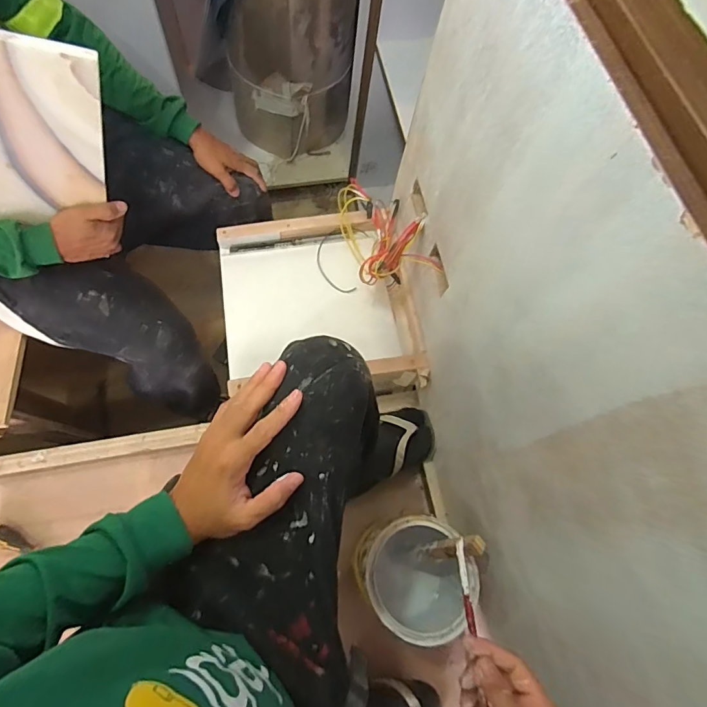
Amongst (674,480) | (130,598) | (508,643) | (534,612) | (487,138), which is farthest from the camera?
(508,643)

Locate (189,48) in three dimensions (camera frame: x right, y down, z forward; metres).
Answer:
(-0.546, -1.016, 1.378)

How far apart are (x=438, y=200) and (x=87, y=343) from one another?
0.65m

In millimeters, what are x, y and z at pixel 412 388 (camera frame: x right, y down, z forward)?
(119, 69, 973)

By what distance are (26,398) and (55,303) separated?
1.840 ft

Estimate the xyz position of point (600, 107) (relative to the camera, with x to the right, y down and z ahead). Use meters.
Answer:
(0.181, -0.183, 0.337)

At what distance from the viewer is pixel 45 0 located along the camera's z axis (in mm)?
638

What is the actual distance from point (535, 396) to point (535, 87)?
0.30 meters

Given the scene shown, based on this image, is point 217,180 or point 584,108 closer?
point 584,108

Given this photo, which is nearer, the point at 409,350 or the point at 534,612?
the point at 534,612

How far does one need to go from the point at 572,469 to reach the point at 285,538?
285 millimetres

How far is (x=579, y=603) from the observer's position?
50.8cm

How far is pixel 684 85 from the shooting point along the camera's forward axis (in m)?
0.32

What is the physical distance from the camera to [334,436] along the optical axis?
45.4 cm

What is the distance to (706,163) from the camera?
308 mm

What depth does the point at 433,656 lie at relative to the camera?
80.5cm

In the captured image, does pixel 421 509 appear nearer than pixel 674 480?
No

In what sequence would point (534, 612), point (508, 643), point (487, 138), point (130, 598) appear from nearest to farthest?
point (130, 598), point (487, 138), point (534, 612), point (508, 643)

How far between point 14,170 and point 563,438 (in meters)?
0.78

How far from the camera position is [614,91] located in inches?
12.75

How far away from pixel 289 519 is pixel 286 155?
1.26 m

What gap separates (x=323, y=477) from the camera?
457mm

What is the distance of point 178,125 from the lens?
82.5 centimetres
